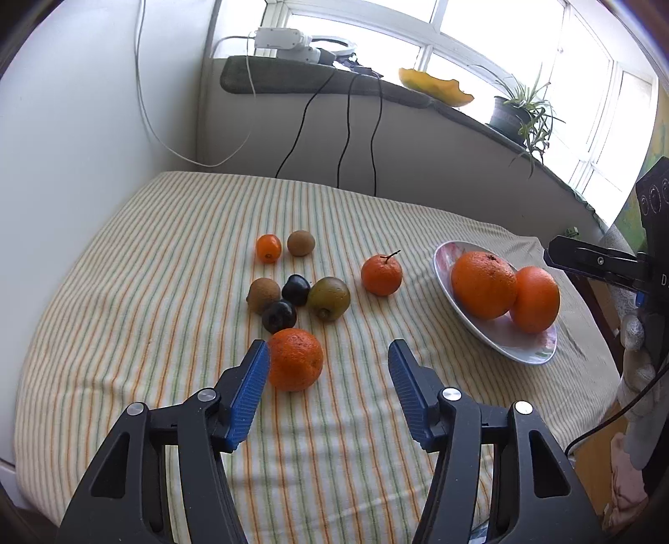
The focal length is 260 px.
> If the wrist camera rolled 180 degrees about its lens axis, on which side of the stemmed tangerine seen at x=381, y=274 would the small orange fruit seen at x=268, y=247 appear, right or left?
right
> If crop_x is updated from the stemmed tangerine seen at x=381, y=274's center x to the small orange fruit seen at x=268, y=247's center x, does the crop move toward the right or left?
left
